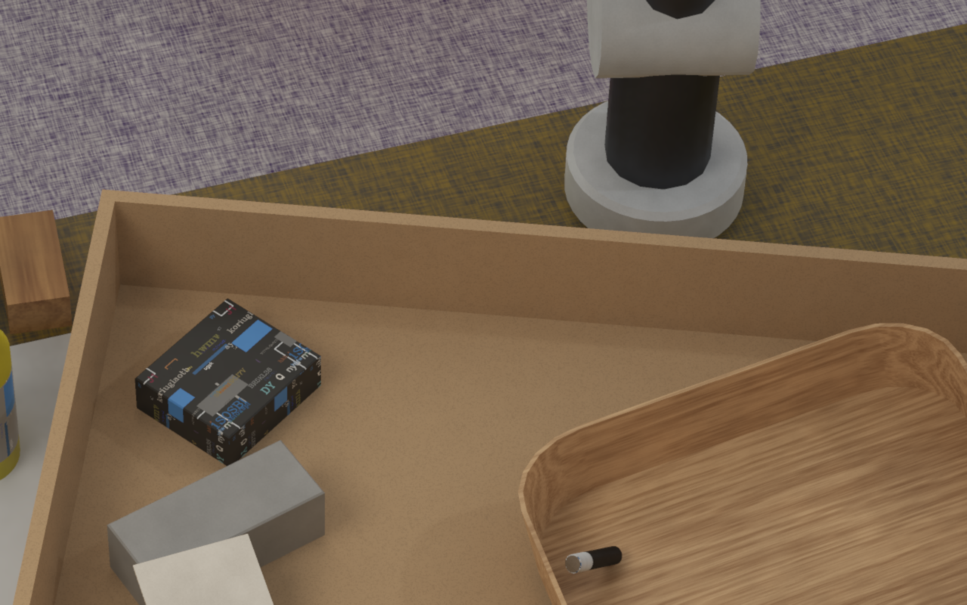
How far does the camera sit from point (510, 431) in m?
2.019

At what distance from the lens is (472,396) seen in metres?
2.036

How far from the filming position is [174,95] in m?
3.163

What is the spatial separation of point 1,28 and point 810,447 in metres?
1.442

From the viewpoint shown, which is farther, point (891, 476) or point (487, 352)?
point (487, 352)

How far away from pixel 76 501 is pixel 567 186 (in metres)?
0.377

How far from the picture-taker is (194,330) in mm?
2027

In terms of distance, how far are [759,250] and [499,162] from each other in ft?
0.720

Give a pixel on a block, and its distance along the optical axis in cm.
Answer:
(223, 512), 192.1 cm

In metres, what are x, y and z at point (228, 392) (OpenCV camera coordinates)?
(-0.147, 0.052, 1.996)

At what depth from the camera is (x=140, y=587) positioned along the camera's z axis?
1.884 metres

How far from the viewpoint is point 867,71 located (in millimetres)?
2240

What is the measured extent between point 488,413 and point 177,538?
219mm

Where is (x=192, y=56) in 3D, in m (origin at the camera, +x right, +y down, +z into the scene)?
(-0.269, -0.227, 3.199)

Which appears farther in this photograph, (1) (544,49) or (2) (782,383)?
(1) (544,49)

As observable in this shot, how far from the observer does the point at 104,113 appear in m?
3.144

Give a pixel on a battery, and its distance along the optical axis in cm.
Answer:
(593, 559), 190.2 cm

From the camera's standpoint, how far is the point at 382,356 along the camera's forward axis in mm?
2055

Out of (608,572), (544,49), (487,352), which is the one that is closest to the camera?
(608,572)
